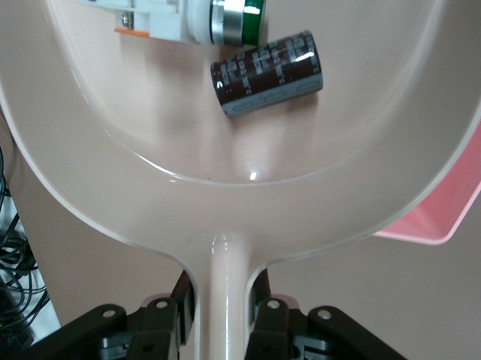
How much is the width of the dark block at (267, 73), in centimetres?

About 3.1 centimetres.

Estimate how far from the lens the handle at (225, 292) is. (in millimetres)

130 millimetres, roughly.

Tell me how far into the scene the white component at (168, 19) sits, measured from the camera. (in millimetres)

147 millimetres.

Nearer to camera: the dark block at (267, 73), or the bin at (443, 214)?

The dark block is nearer the lens.

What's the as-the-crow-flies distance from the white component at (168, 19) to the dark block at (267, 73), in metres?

Around 0.057 metres.

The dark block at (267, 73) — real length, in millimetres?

Approximately 59 millimetres.

